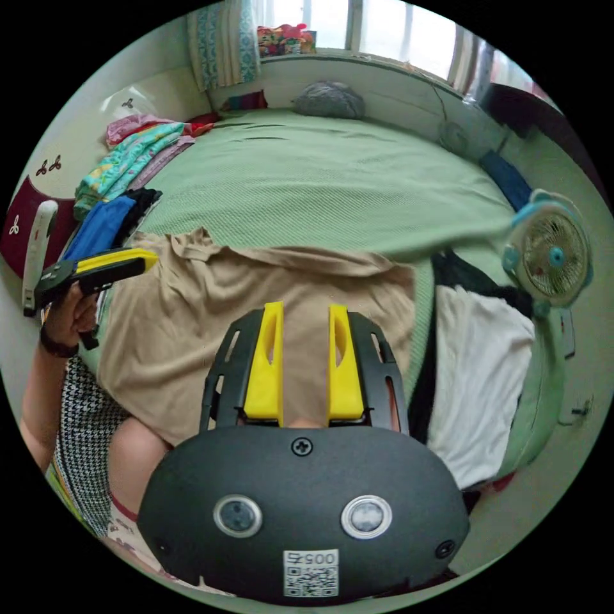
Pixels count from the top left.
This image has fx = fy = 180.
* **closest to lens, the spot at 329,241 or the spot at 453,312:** spot at 453,312
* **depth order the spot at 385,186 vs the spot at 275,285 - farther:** spot at 385,186
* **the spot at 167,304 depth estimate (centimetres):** 24.7
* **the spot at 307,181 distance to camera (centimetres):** 35.0
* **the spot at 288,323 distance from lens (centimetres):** 24.5
